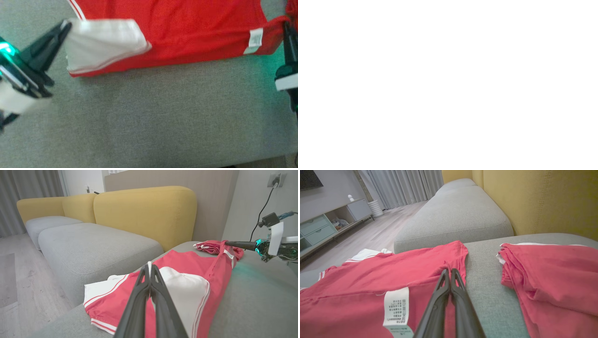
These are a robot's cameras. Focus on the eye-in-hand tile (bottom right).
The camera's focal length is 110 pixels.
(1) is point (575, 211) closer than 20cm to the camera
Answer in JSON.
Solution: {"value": false}
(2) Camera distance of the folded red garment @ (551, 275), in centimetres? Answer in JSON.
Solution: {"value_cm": 12.5}
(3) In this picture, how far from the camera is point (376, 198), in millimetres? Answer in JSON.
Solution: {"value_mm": 3059}
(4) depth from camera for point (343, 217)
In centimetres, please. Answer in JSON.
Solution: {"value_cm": 209.9}
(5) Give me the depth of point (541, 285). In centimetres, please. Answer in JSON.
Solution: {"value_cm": 11.5}
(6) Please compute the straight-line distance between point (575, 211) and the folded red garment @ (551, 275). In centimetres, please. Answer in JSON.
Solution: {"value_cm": 35.7}
